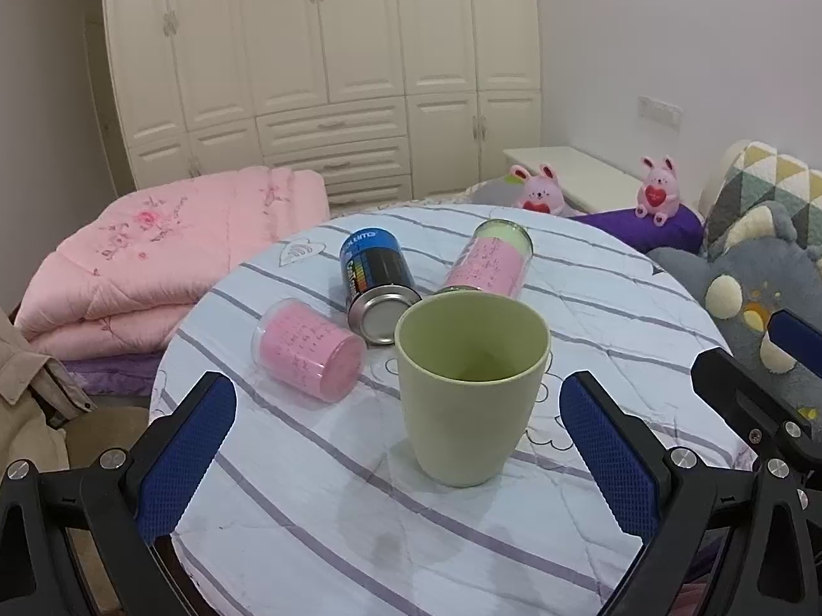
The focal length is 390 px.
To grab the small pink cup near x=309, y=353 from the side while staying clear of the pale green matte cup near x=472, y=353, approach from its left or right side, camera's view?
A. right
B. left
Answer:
B. left
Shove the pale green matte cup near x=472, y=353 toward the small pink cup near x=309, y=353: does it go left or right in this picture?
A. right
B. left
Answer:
B. left
